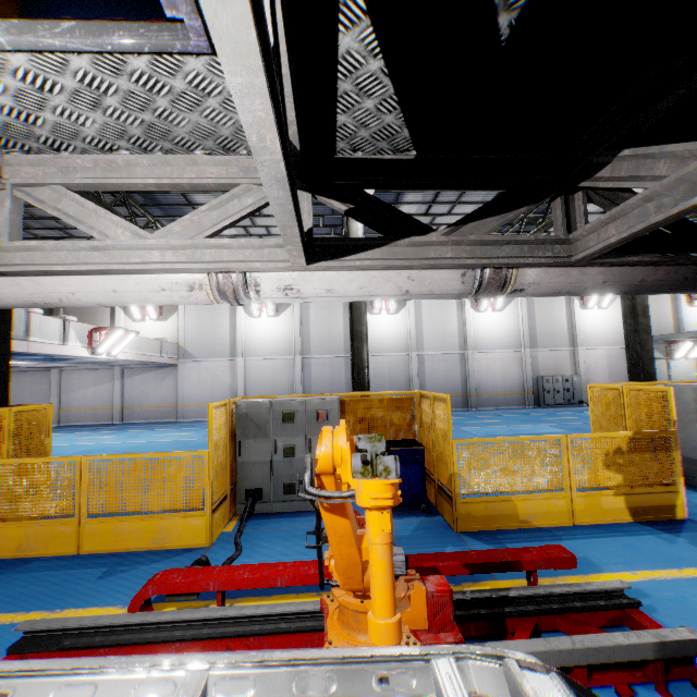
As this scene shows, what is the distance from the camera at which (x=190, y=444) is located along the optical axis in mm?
14500

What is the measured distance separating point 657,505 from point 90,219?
8.71 metres

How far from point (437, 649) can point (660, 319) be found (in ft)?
110

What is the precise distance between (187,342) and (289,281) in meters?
23.6

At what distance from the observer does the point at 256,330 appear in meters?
24.0

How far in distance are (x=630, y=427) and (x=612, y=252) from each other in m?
6.25

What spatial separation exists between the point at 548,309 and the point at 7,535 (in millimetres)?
28520

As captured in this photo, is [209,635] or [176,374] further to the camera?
[176,374]

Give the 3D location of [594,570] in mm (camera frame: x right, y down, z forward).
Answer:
(3204, 2892, 4547)

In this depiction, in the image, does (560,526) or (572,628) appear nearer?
(572,628)

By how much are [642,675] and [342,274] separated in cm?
409

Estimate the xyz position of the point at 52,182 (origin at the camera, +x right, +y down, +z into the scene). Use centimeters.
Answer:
(-200, -112, 236)

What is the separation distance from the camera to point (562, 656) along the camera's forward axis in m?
2.80

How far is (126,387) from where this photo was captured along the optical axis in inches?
923

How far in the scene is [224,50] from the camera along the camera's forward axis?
81cm

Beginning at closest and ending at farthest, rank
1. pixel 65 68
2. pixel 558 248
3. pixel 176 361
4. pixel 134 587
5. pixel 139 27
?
pixel 139 27
pixel 65 68
pixel 558 248
pixel 134 587
pixel 176 361

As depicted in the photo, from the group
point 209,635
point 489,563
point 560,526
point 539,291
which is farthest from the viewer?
point 560,526

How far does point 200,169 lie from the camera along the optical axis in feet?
8.07

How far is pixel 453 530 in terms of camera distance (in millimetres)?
5809

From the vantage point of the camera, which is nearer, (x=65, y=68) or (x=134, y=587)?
(x=65, y=68)

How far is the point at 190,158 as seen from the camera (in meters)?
2.42

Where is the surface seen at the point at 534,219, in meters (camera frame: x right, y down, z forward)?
(8.12, -5.64, 15.24)

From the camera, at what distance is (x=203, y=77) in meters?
1.81
